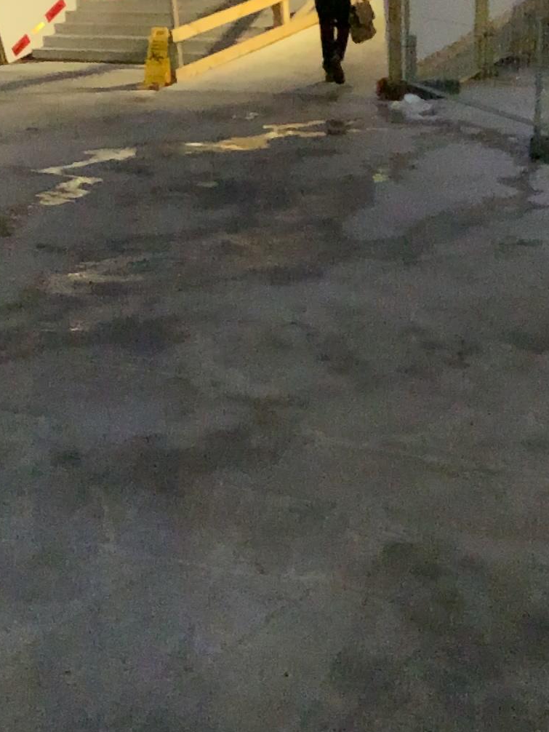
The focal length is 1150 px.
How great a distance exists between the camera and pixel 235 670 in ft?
8.23

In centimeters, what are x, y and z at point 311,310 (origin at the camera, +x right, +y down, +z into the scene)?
(15, -23, 471)

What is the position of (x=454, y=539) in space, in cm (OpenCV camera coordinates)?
(46, 44, 297)

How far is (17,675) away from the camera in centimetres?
252

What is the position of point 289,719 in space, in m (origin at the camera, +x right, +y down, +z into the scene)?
(0.03, 0.71, 2.34)

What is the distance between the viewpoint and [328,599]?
274 centimetres

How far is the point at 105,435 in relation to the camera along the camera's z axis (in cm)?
365

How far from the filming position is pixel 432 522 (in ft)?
10.0

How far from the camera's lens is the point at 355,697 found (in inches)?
94.4

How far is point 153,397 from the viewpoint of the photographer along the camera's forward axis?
3925 millimetres

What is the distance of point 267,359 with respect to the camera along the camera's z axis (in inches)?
166

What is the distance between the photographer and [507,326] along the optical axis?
4432 millimetres
